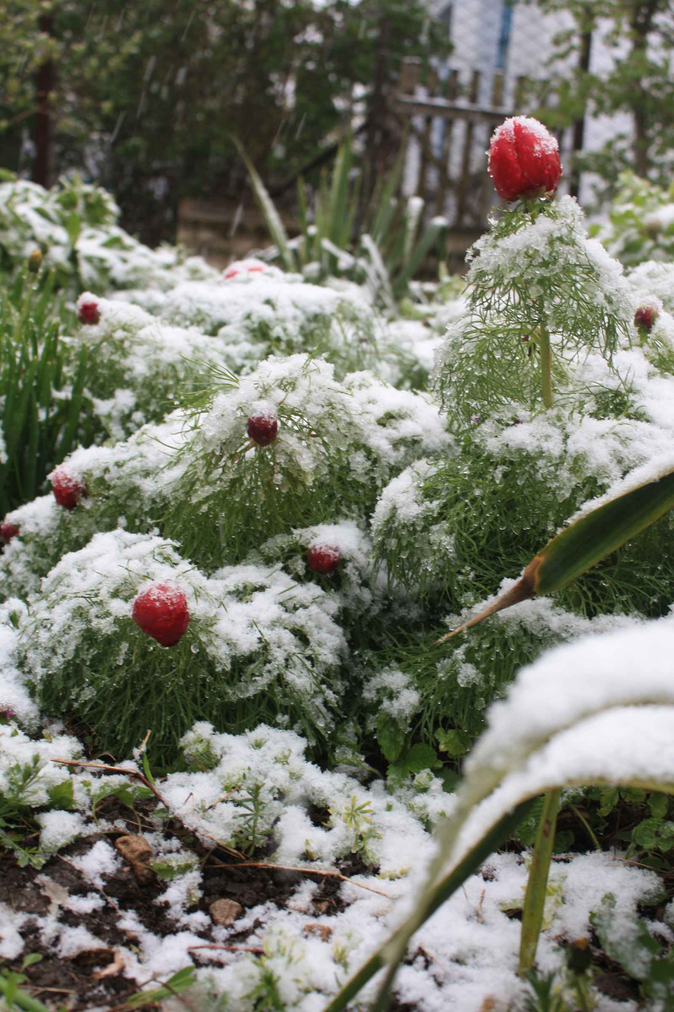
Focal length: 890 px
how wide the plant stem @ (538, 883) is? Answer in cm. Just the number.

1.0

The red peony bud @ (523, 159) width? Answer in cm. Just the number.

4.6

Quick one: depth of the plant stem @ (538, 883)? Answer in cm. Just the number.

47.2

